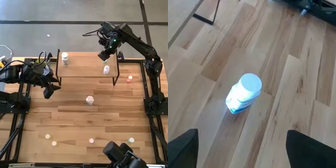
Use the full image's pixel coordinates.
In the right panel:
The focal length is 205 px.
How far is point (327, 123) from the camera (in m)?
0.455
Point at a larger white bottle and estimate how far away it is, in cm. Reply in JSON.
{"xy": [244, 92], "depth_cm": 34.6}
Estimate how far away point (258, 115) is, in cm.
42.0
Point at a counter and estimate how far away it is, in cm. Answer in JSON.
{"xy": [289, 89], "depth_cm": 47.0}
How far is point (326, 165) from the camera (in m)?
0.072
